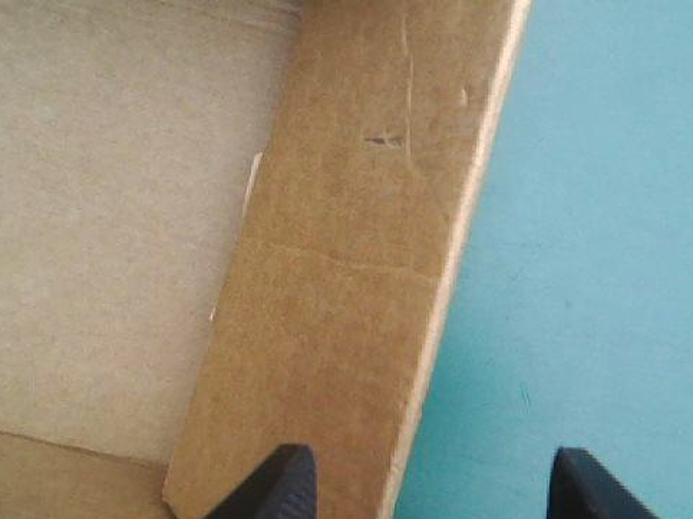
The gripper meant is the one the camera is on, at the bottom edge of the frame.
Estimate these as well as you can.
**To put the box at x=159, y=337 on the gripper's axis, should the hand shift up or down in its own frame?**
down

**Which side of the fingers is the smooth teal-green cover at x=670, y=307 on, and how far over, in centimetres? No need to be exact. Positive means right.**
9

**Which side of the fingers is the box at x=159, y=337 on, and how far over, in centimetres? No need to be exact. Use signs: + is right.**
-10

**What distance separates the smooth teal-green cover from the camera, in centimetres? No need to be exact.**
26

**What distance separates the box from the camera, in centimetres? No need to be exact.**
26

